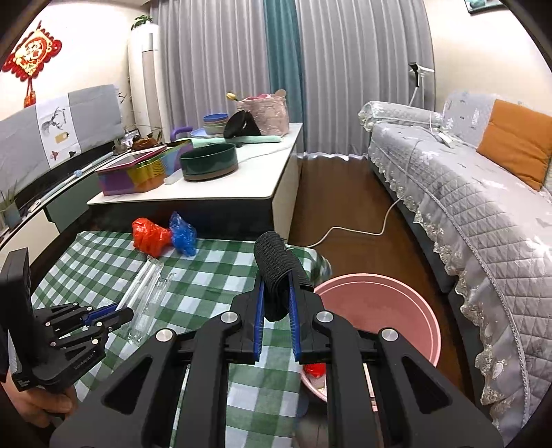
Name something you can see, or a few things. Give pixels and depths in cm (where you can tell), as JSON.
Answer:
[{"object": "floor cable", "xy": [362, 232]}, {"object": "black rolled fabric band", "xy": [276, 276]}, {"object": "pink bin", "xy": [386, 310], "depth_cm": 35.6}]

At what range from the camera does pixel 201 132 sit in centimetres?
86.9

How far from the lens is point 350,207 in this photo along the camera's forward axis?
1.11 m

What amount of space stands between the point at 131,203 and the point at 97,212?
0.630 ft

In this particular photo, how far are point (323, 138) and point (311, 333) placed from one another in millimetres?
2171

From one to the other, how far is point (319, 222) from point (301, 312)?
0.95 m

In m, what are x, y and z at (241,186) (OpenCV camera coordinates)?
(-0.066, -0.076, 0.402)

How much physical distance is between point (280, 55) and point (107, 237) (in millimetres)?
2019

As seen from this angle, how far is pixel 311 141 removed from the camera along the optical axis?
2021 millimetres

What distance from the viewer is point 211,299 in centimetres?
30.2

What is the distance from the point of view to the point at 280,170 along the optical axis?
0.46m

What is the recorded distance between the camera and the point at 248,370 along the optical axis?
0.21 m

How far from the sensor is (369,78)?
60.14 inches

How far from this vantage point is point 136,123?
63.18 inches

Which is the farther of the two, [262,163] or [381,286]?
[262,163]

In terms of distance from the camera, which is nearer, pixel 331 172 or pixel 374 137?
pixel 374 137

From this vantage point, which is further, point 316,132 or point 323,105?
point 316,132

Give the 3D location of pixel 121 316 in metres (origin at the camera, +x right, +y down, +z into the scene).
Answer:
(-0.163, 0.096, 0.165)
